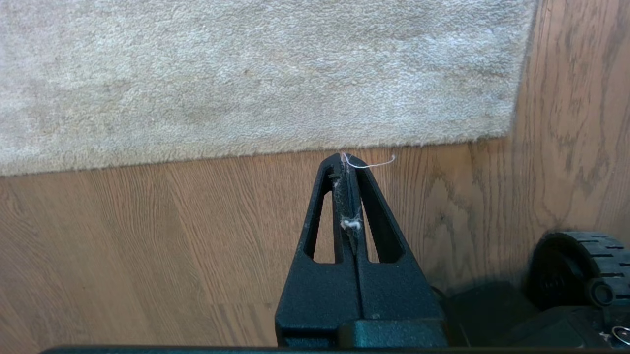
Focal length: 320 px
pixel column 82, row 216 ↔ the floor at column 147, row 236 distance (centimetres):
11
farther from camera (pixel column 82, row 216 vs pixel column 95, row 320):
pixel column 95, row 320
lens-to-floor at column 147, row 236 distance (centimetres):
53
